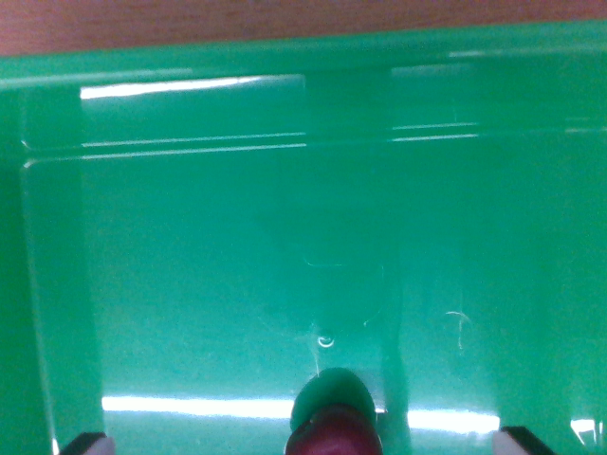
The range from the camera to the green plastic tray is 337 mm.
